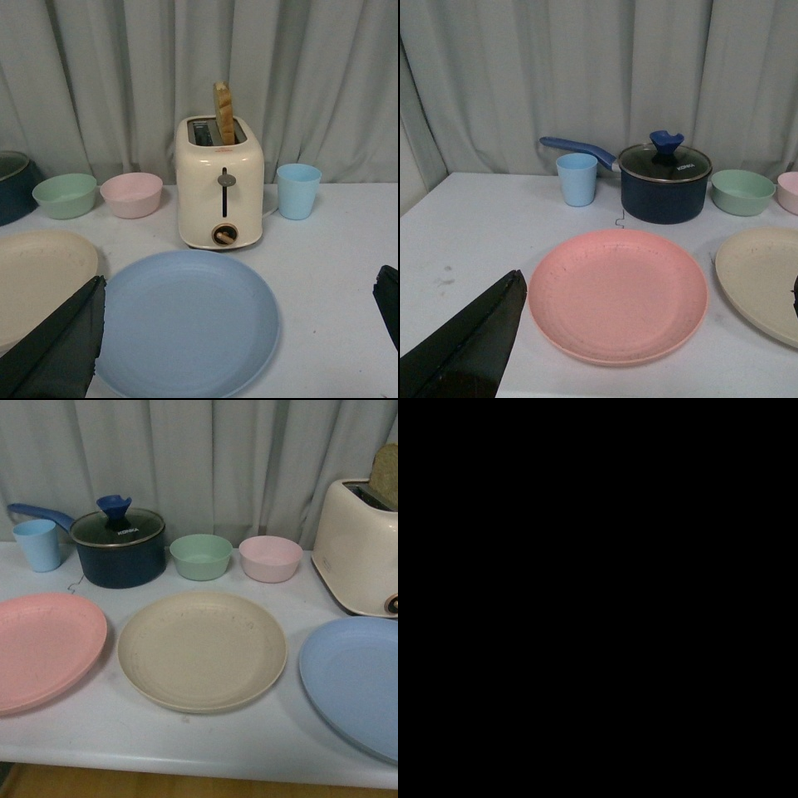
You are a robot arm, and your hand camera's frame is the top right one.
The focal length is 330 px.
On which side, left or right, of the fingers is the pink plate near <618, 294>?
For the pink plate near <618, 294>, it's left.
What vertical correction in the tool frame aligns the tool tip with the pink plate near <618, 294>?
You need 25.3 cm down.
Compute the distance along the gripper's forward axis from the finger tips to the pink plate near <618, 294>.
Estimated 24.2 cm.
